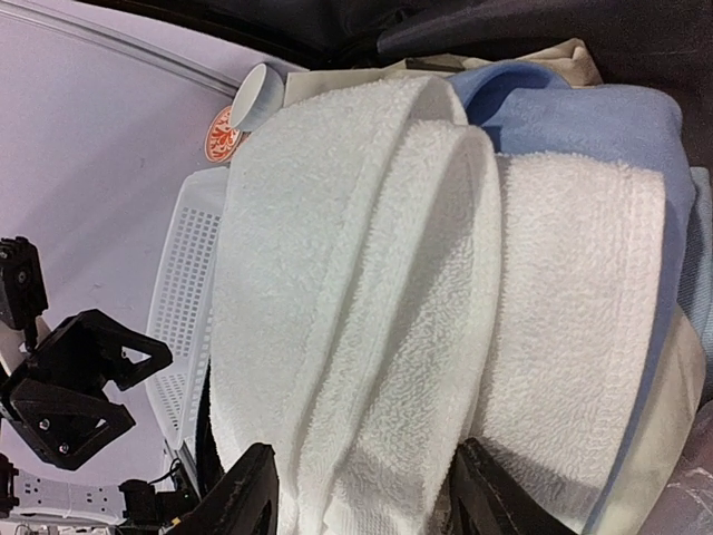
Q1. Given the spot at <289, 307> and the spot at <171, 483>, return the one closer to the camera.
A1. The spot at <289, 307>

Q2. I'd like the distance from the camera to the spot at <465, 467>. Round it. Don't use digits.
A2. Eight centimetres

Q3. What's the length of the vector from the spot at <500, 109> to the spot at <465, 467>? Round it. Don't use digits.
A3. Twelve centimetres

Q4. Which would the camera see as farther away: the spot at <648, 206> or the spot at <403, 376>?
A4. The spot at <403, 376>

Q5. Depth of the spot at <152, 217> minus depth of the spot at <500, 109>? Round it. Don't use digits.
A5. Fifty-two centimetres

